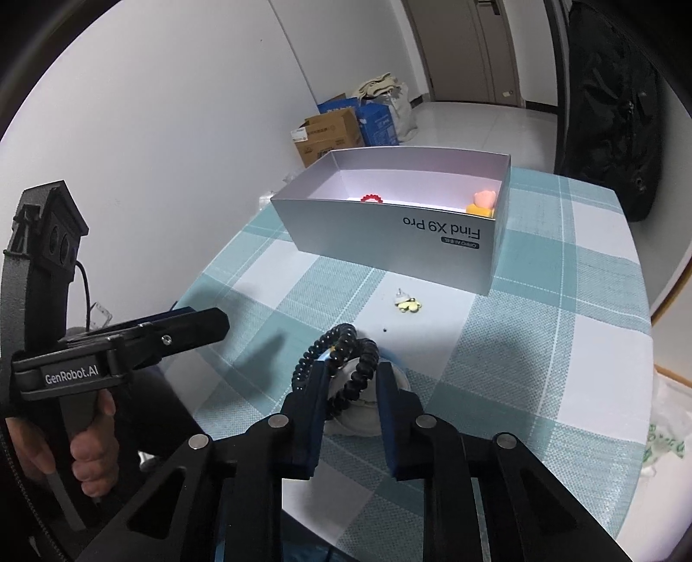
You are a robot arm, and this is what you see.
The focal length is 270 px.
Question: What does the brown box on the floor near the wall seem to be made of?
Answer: It looks like it is made of cardboard.

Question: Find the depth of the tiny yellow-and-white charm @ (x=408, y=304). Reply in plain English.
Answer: The tiny yellow-and-white charm @ (x=408, y=304) sits about 17 cm away.

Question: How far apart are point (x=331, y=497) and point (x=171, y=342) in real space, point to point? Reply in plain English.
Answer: It comes to 12 cm.

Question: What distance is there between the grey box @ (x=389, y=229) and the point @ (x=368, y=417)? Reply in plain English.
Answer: That's roughly 11 cm.

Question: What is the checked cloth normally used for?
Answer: Covering a table

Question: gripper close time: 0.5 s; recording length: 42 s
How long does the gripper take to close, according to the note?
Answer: 0.5 s

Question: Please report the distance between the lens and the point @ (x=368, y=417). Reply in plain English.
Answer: It's roughly 12 cm from the lens.

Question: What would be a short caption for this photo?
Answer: Gripper reaching for black beads on a table

